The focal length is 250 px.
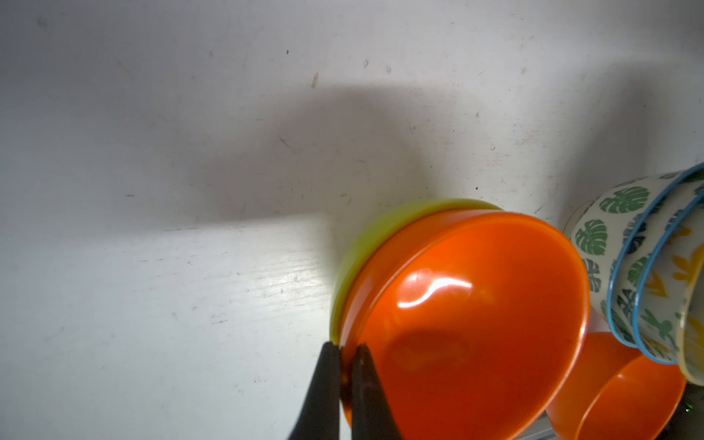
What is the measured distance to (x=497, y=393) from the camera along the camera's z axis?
0.122m

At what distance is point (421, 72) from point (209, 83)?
115 mm

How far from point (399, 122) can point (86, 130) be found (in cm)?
15.8

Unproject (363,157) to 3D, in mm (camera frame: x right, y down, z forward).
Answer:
(10, -33, 148)

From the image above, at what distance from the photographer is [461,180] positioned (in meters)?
0.167

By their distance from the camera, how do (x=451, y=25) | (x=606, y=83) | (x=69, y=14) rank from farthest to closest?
(x=606, y=83) > (x=451, y=25) > (x=69, y=14)

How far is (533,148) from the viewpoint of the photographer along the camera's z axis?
17.5 cm

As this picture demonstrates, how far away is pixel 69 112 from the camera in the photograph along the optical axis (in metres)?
0.112

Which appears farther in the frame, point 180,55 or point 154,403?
point 154,403

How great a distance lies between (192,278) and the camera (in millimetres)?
143

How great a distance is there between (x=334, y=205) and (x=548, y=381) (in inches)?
5.21

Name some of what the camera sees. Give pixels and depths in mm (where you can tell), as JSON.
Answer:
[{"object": "lime green bowl", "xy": [365, 236]}, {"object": "orange bowl", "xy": [476, 324], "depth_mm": 135}]

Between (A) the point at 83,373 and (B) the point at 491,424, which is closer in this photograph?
(B) the point at 491,424

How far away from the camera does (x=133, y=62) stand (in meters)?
0.113

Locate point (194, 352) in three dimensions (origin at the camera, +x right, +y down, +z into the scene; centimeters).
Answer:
(-9.6, 8.1, 15.4)

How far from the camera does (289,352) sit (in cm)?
17.0

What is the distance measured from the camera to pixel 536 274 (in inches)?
4.44

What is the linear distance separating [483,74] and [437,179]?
65 millimetres
